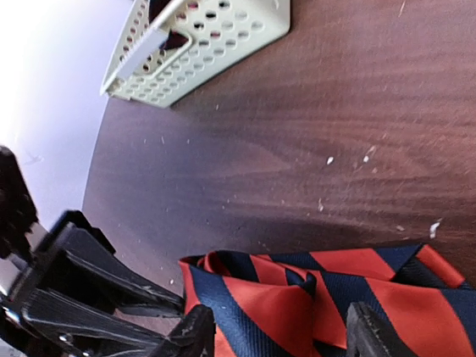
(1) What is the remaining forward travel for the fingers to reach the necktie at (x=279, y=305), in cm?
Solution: 1.2cm
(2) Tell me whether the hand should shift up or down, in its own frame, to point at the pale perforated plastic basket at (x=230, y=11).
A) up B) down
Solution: A)
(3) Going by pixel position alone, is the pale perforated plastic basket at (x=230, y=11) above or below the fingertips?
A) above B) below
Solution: A)
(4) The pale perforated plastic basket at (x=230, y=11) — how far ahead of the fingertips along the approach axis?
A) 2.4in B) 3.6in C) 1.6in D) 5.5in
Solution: D)
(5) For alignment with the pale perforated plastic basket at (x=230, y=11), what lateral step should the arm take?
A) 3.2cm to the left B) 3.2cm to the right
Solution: A)
